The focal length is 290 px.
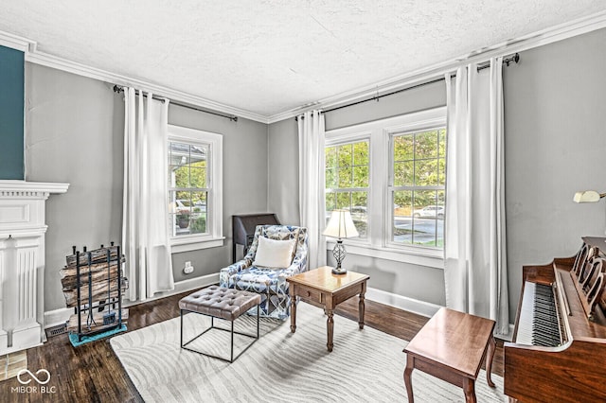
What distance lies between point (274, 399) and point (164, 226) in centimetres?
242

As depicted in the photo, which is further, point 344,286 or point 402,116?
point 402,116

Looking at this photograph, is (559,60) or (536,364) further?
(559,60)

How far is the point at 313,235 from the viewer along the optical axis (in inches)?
159

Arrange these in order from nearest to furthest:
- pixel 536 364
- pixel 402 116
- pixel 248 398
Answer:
pixel 536 364 < pixel 248 398 < pixel 402 116

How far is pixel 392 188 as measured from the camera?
3445 mm

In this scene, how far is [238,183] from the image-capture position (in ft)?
14.6

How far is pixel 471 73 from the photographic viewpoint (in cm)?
269

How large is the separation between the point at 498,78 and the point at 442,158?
33.7 inches

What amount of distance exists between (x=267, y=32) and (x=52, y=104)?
2.24 metres

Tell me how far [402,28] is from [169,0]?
173 cm

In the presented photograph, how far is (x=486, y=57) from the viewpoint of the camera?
2.66 m

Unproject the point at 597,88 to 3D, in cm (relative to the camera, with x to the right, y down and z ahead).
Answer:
(223, -85, 220)

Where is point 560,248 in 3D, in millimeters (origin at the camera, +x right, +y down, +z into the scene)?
(2074, 378, 2348)

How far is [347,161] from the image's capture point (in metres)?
3.91

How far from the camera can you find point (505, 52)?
2574mm

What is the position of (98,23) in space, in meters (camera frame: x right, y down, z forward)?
(-1.58, -1.38, 2.25)

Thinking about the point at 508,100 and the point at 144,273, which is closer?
the point at 508,100

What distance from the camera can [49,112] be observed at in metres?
2.81

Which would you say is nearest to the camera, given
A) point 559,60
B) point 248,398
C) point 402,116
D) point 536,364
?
point 536,364

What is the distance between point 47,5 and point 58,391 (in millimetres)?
2641

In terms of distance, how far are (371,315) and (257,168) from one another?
280 cm

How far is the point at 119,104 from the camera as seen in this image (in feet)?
10.6
